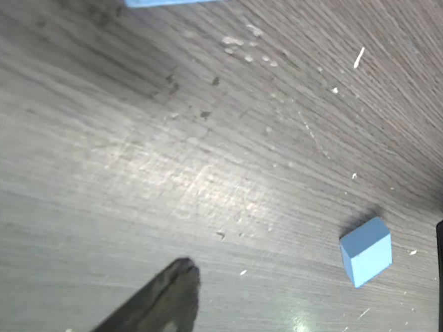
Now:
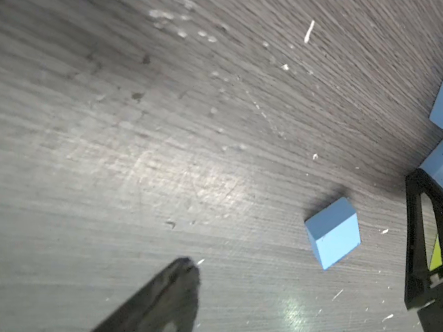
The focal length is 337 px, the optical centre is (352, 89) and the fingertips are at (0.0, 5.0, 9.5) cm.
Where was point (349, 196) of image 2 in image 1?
[383, 216]
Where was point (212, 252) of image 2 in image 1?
[254, 264]
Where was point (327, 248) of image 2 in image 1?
[361, 267]
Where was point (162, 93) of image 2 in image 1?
[226, 112]
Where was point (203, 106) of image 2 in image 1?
[260, 125]
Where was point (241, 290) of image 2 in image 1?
[276, 303]
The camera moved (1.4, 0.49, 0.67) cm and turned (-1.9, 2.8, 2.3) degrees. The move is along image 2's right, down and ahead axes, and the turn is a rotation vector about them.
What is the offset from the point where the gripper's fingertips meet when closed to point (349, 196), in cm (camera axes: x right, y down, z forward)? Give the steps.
Same point in image 1: (383, 216)
Lens distortion: small
With the camera's turn undone = (383, 216) rotated by (1.9, -2.8, -2.3) degrees = (371, 202)
Parallax in x = 371 - 349 = 22 px
Pixels from centre = 371 - 352 = 19 px
Depth = (focal length * move right - pixels from centre * move ahead) / parallax = (337 * 1.4 - 19 * 0.67) / 22 = (471.8 - 12.73) / 22 = 459.07 / 22 = 20.9 cm
Right of the camera ≈ -0.1 cm
Down from the camera ≈ 6.3 cm
Offset = (right, down, depth) - fingertips = (-0.1, 6.3, 20.9) - (0.0, 5.0, 9.5) = (-0.1, 1.3, 11.4) cm
Between the fingers? no
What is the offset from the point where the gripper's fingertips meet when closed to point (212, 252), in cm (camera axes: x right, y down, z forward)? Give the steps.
Same point in image 1: (254, 264)
Lens distortion: small
With the camera's turn undone = (254, 264) rotated by (1.9, -2.8, -2.3) degrees = (245, 257)
Parallax in x = 245 - 212 = 33 px
Pixels from centre = 245 - 352 = -107 px
Depth = (focal length * move right - pixels from centre * move ahead) / parallax = (337 * 1.4 - (-107) * 0.67) / 33 = (471.8 - (-71.69)) / 33 = 543.49 / 33 = 16.5 cm
Right of the camera ≈ -6.9 cm
Down from the camera ≈ 7.5 cm
Offset = (right, down, depth) - fingertips = (-6.9, 7.5, 16.5) - (0.0, 5.0, 9.5) = (-6.9, 2.5, 7.0) cm
Between the fingers? no
